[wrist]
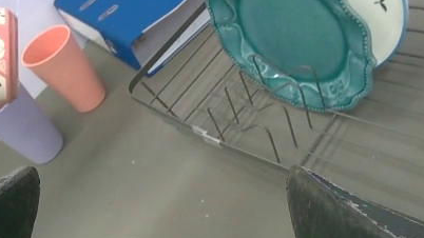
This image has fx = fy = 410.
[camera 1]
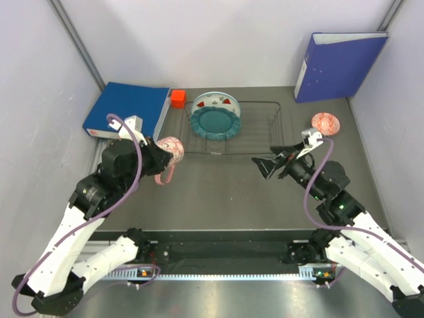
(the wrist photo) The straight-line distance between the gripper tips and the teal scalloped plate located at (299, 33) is 0.350 m.
